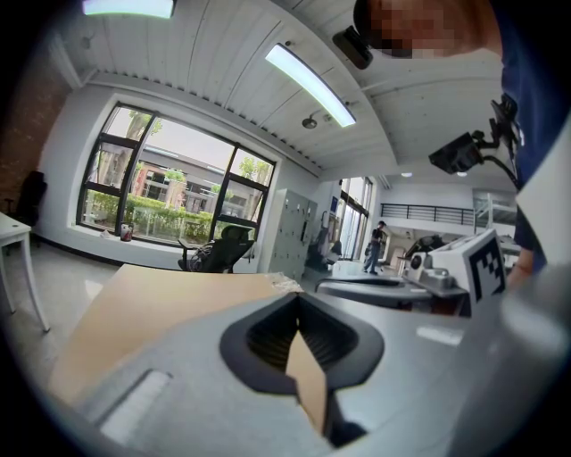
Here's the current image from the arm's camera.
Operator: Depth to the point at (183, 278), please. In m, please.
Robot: roughly 0.54 m
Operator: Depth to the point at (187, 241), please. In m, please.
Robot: roughly 2.05 m
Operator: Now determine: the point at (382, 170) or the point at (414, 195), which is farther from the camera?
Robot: the point at (414, 195)
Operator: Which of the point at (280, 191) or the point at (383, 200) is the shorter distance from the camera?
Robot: the point at (280, 191)
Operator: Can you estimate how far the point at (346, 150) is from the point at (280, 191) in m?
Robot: roughly 1.50 m
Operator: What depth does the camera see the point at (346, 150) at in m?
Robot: roughly 2.26 m
